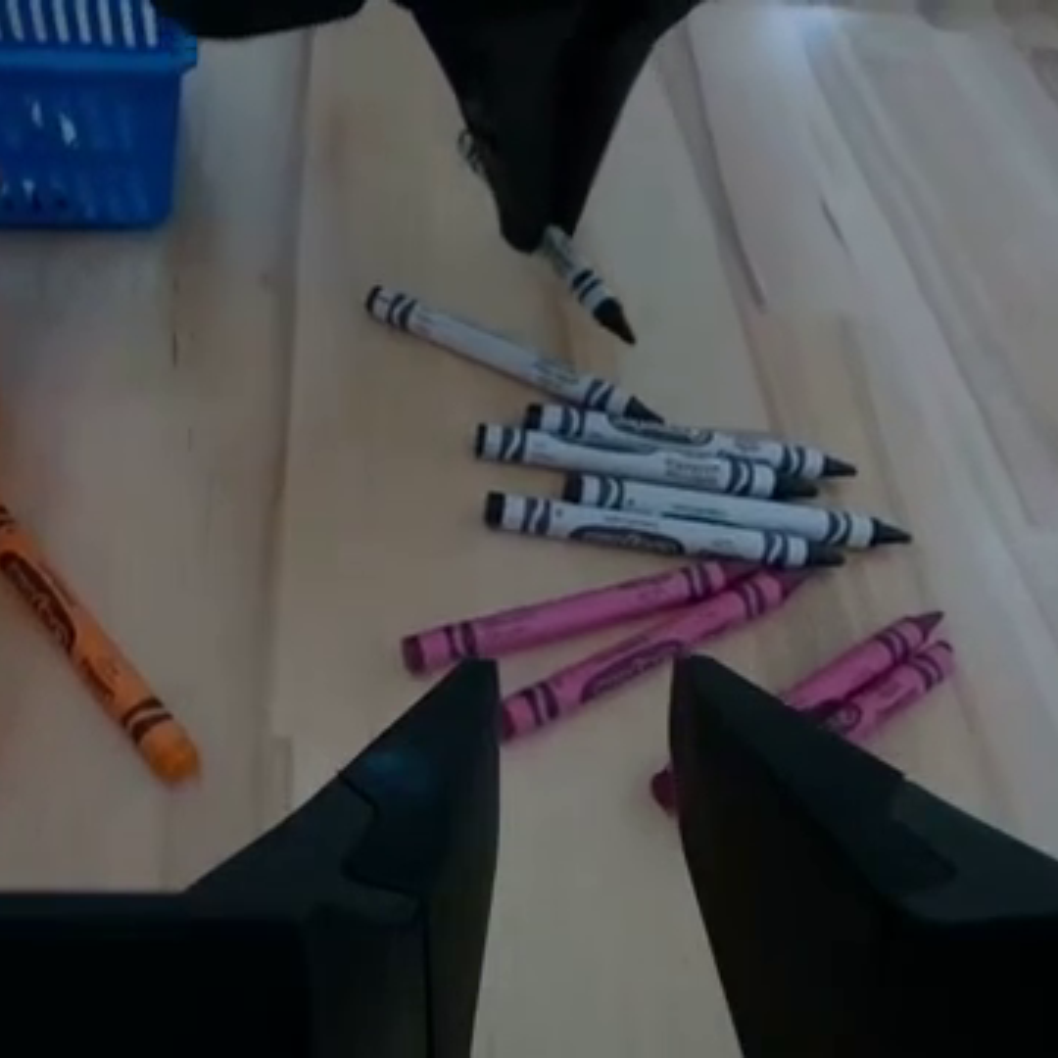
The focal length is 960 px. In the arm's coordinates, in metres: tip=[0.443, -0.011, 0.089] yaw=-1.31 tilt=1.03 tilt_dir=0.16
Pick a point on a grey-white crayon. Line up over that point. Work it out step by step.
Grey-white crayon: pixel (501, 442)
Going straight down, the gripper lands at: (466, 929)
Offset right in the picture ~ 0.005 m
Offset up in the picture ~ 0.118 m
Picture right, in the arm's axes = (cos(yaw), sin(yaw)) = (cos(-1.31), sin(-1.31)) = (0.258, -0.966)
Picture up, in the arm's axes = (-sin(yaw), cos(yaw)) = (0.966, 0.258)
Move = offset right * picture right + offset up * picture up = 0.005 * (0.258, -0.966) + 0.118 * (0.966, 0.258) = (0.115, 0.026) m
Goal = tip + move = (0.443, -0.011) + (0.115, 0.026) = (0.558, 0.015) m
Distance to move = sqrt(0.115**2 + 0.026**2) = 0.118 m
Already lined up (within 0.02 m)? 0.118 >= 0.02, so no
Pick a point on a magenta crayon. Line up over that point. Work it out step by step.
Magenta crayon: pixel (527, 627)
Going straight down, the gripper lands at: (466, 929)
Offset right in the picture ~ 0.012 m
Offset up in the picture ~ 0.063 m
Picture right, in the arm's axes = (cos(yaw), sin(yaw)) = (cos(-1.31), sin(-1.31)) = (0.258, -0.966)
Picture up, in the arm's axes = (-sin(yaw), cos(yaw)) = (0.966, 0.258)
Move = offset right * picture right + offset up * picture up = 0.012 * (0.258, -0.966) + 0.063 * (0.966, 0.258) = (0.064, 0.005) m
Goal = tip + move = (0.443, -0.011) + (0.064, 0.005) = (0.507, -0.006) m
Distance to move = sqrt(0.064**2 + 0.005**2) = 0.064 m
Already lined up (within 0.02 m)? 0.064 >= 0.02, so no
